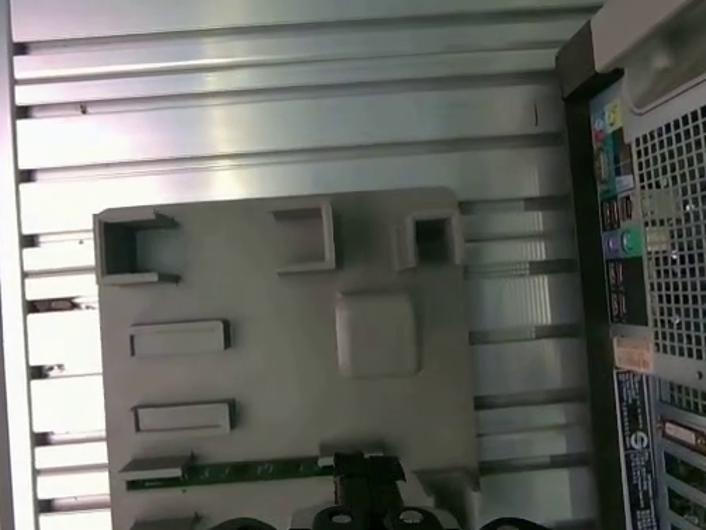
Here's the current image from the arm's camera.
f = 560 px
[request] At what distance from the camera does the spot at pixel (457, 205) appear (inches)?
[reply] 13.4 in
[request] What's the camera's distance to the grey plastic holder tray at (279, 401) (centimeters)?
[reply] 32.6 cm
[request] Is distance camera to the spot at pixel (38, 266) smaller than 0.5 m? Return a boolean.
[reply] True
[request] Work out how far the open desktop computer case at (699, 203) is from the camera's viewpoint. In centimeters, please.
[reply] 24.7 cm
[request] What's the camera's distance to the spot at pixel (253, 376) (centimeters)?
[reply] 32.5 cm
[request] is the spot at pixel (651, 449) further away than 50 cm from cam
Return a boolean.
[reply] False
